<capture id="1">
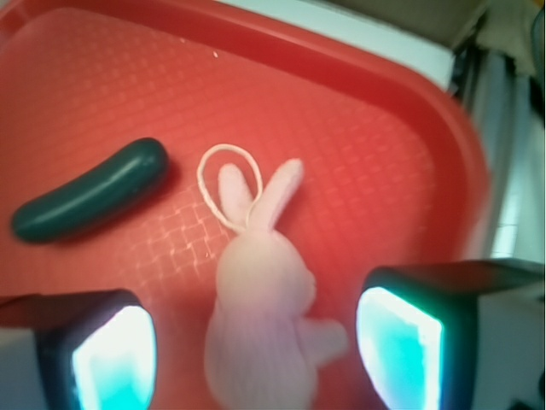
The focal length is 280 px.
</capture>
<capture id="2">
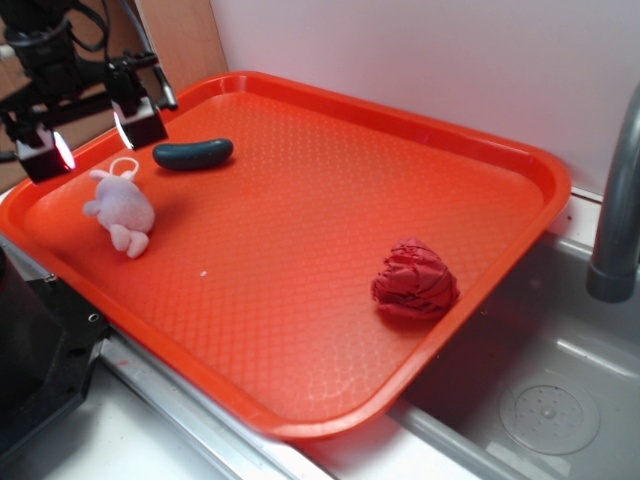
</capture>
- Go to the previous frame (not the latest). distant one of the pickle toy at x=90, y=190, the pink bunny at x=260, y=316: the pickle toy
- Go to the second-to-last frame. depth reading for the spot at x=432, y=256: 12.3 centimeters
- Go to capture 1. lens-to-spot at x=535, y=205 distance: 13.5 centimeters
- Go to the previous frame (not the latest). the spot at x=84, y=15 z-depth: 15.4 centimeters
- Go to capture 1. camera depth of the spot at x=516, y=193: 12.8 centimeters
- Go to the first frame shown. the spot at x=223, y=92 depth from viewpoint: 14.3 centimeters
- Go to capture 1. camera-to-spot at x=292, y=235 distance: 13.0 centimeters
